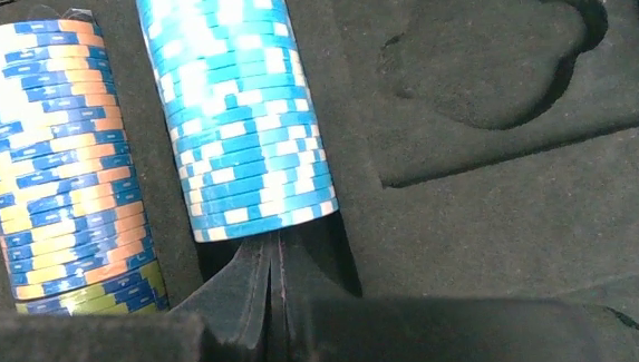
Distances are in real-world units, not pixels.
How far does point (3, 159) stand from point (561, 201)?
14.4 centimetres

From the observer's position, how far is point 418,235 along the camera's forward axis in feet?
0.437

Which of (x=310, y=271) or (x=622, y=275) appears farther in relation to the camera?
(x=622, y=275)

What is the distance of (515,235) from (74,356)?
0.125m

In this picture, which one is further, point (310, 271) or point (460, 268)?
point (460, 268)

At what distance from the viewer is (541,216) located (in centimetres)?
13.5

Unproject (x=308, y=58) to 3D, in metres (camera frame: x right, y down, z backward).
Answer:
(-0.003, -0.034, -0.132)

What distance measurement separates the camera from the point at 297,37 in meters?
0.131

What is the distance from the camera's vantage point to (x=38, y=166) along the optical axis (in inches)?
4.36

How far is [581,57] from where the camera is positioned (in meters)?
0.150

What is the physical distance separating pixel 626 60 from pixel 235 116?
118mm

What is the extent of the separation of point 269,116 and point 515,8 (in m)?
0.092

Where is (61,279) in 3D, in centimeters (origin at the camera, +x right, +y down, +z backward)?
(-6.2, 2.4, -11.1)

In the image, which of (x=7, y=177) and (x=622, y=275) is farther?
(x=622, y=275)

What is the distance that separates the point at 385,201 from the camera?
0.133 meters

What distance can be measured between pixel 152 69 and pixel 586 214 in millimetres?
124

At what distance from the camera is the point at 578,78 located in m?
0.149

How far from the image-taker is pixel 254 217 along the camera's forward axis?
4.47 inches

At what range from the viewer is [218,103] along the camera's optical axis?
11.3cm

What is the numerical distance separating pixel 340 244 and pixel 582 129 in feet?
0.261

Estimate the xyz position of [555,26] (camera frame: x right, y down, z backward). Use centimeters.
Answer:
(7.4, -4.9, -15.7)
